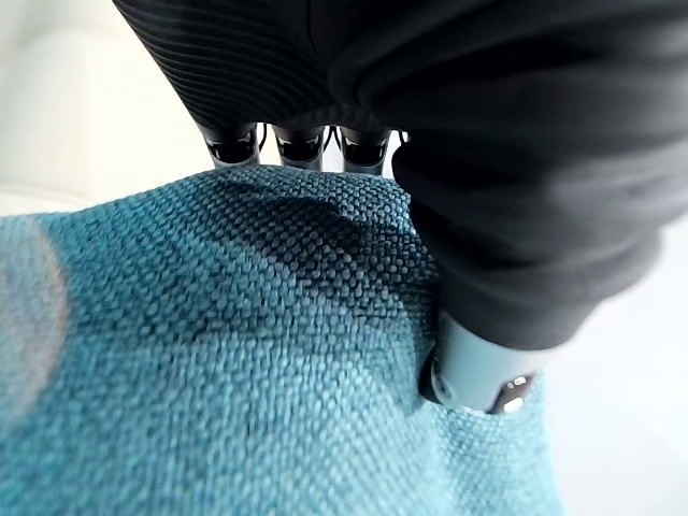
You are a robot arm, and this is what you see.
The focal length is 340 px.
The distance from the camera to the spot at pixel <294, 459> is 7 cm.
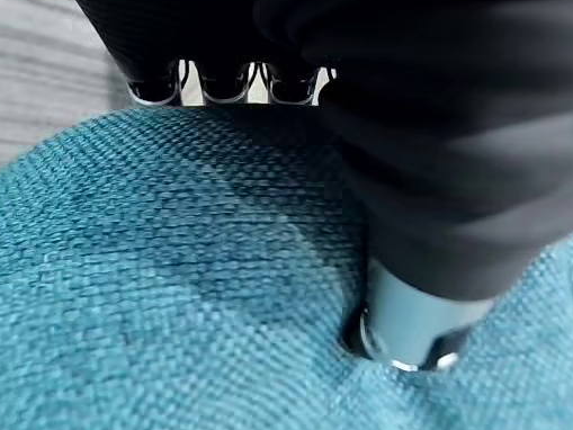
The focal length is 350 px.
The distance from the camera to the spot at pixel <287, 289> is 8 cm.
